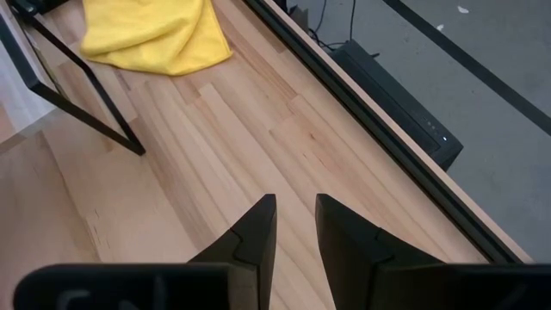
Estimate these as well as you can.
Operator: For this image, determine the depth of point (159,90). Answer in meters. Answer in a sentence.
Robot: Along the camera's viewing axis, point (159,90) is 0.439 m out.
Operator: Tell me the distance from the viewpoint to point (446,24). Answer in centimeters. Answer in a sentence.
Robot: The camera is separated from point (446,24) by 150.3 cm.
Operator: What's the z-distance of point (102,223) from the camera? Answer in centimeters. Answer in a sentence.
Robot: From where the picture was taken, point (102,223) is about 37.4 cm away.
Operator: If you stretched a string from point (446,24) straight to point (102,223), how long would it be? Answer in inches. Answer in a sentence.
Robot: Measured point to point, point (446,24) and point (102,223) are 71.3 in apart.
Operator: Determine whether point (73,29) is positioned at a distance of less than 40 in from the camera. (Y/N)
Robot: Y.
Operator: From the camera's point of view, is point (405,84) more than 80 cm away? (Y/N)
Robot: Y.
